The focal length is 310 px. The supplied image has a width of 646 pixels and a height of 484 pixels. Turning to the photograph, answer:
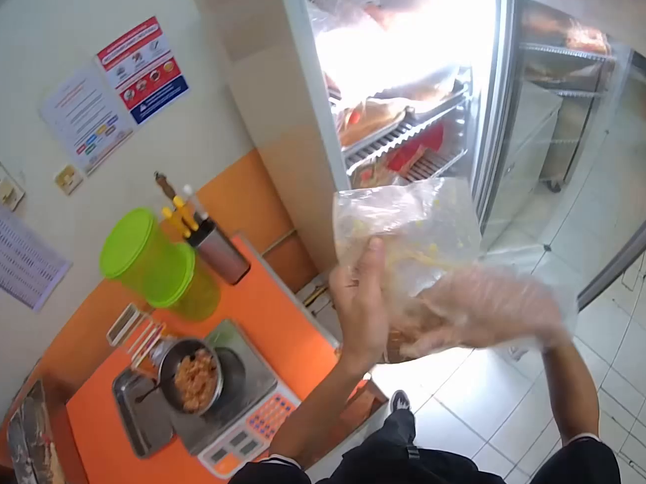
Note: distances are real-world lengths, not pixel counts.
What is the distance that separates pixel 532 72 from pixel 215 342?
44.77 inches

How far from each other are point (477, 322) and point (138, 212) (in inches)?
28.11

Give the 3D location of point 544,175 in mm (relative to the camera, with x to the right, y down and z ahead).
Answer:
(1423, -449, 1566)

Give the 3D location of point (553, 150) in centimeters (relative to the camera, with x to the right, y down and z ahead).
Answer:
(135.5, -56.4, 138.1)

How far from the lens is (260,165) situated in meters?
0.99

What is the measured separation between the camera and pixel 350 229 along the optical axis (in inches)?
11.32

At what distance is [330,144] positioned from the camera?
0.47m

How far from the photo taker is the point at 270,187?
3.434 feet

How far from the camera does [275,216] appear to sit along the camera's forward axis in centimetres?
112.4

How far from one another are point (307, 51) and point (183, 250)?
0.64 meters

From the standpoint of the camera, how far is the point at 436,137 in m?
0.81

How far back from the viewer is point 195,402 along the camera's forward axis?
625 millimetres

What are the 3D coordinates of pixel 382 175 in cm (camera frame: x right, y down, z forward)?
(15.2, -17.4, 77.3)

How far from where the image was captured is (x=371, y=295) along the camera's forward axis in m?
0.26

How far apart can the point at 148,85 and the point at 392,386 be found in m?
1.82

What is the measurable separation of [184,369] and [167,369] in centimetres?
6.7

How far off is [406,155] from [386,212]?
0.59 meters

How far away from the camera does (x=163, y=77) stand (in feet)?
2.40
